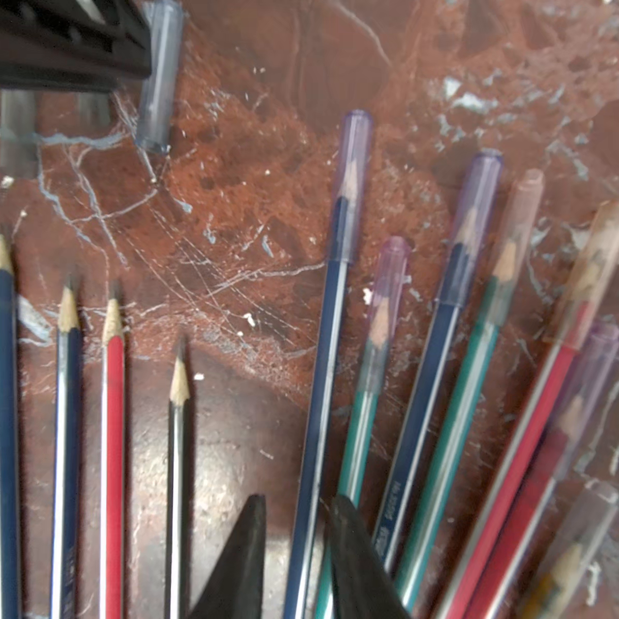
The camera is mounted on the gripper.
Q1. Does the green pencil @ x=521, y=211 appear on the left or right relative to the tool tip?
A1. Going by the photo, right.

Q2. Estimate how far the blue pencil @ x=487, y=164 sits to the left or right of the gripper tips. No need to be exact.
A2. Something like 6 cm to the right.

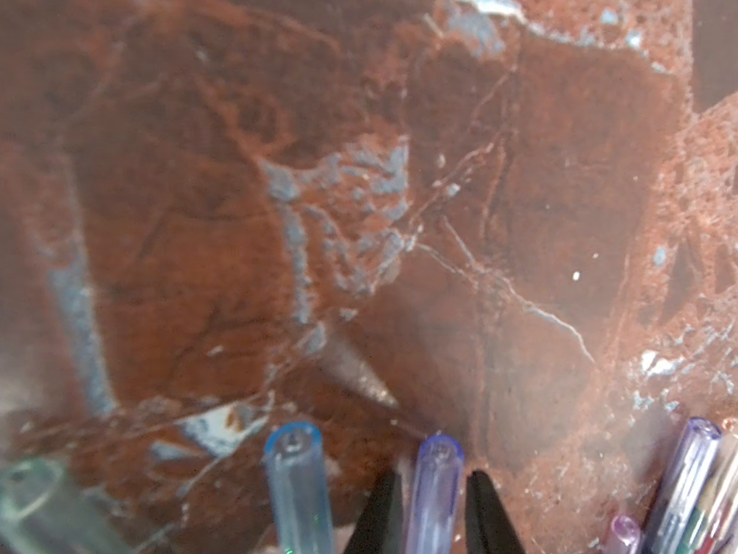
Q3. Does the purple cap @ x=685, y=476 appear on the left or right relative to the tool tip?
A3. Going by the photo, right.

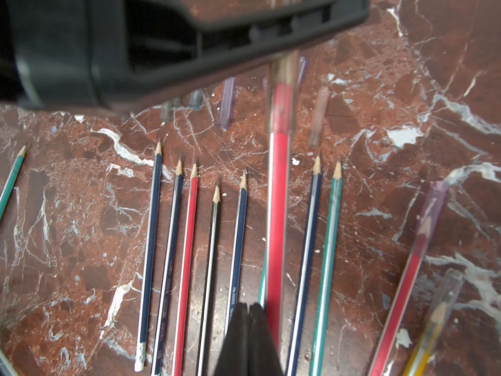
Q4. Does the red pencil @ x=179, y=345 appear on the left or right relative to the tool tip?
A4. Going by the photo, left.

